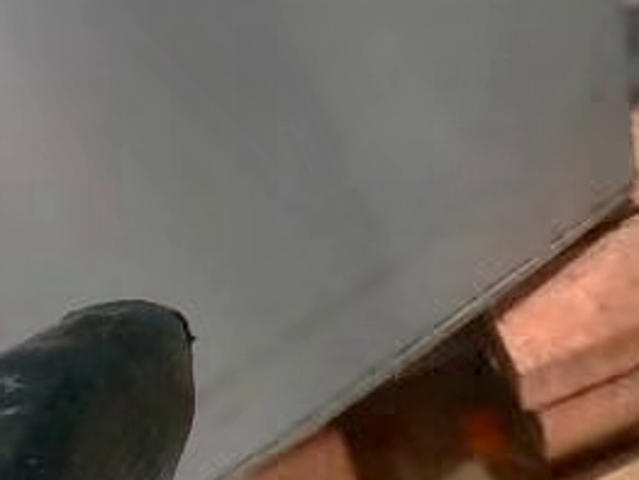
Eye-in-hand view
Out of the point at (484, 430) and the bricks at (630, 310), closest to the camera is the bricks at (630, 310).
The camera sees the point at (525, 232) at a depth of 24.4 inches.
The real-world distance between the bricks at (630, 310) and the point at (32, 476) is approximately 25.1 inches.
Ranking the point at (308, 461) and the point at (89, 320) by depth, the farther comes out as the point at (308, 461).
